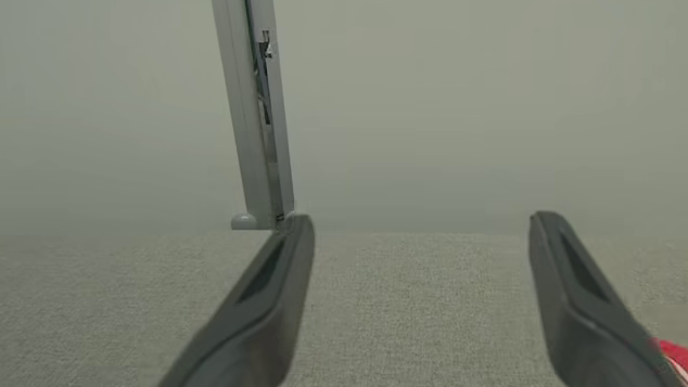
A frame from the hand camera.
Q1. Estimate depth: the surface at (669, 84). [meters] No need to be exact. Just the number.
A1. 0.63

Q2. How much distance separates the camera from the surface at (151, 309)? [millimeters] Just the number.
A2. 389

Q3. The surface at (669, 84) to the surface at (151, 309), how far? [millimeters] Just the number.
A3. 629

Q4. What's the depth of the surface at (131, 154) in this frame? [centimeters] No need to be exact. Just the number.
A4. 81

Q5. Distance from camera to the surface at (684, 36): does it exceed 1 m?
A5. no

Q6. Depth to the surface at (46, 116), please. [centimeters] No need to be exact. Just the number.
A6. 81

